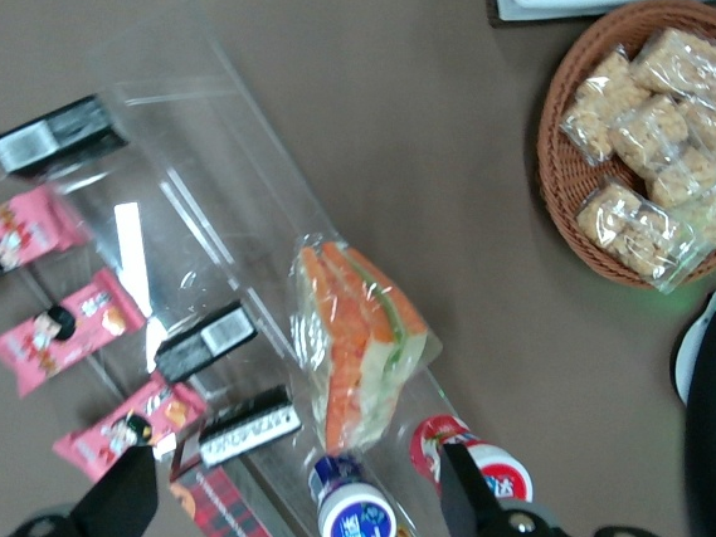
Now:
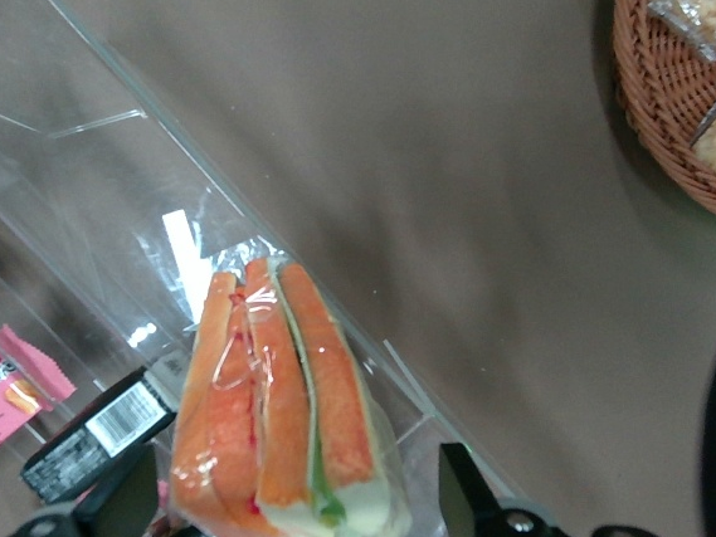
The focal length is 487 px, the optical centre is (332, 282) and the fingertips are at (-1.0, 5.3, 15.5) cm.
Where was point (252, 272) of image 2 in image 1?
[327, 250]
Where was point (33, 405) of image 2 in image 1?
[117, 329]
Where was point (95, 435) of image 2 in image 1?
[205, 339]
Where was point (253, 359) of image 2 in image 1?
[348, 291]
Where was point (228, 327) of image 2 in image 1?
[325, 276]
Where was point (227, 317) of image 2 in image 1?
[321, 271]
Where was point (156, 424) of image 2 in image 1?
[245, 338]
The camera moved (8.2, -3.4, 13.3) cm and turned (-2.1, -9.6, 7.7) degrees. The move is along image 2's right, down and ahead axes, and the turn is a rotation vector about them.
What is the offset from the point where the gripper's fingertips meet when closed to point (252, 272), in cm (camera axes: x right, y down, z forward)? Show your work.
Same point in image 1: (327, 250)
Lens distortion: small
With the camera's turn undone = (327, 250) rotated by (2.1, 9.6, -7.7) degrees = (404, 227)
Shift in x = 404 − 252 = 152 px
Pixels from centre = 404 − 332 = 72 px
Depth = (focal length × move right − pixels from centre × move ahead) ÷ shift = (487 × 8.2 − 72 × 13.3) ÷ 152 = (3993.4 − 957.6) ÷ 152 = 3035.8 ÷ 152 = 20.0 cm
Right of the camera = (x − centre x) × depth ÷ focal length = (252 − 332) × 20.0 ÷ 487 = -3.3 cm
Down from the camera = (y − centre y) × depth ÷ focal length = (272 − 282) × 20.0 ÷ 487 = -0.4 cm
Offset = (right, down, depth) − fingertips = (-3.3, -0.4, 20.0) − (-1.0, 5.3, 15.5) = (-2.3, -5.7, 4.5) cm
Between the fingers? no
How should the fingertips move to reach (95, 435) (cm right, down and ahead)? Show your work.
Same point in image 1: (205, 339)
Lens distortion: small
With the camera's turn undone = (205, 339) rotated by (2.1, 9.6, -7.7) degrees = (297, 330)
Shift in x = 297 − 95 = 202 px
Pixels from centre = 297 − 332 = -35 px
Depth = (focal length × move right − pixels from centre × move ahead) ÷ shift = (487 × 8.2 − (-35) × 13.3) ÷ 202 = (3993.4 − (-465.5)) ÷ 202 = 4458.9 ÷ 202 = 22.1 cm
Right of the camera ≈ -10.9 cm
Down from the camera ≈ 7.1 cm
Offset = (right, down, depth) − fingertips = (-10.9, 7.1, 22.1) − (-1.0, 5.3, 15.5) = (-9.9, 1.8, 6.6) cm
Between the fingers? no
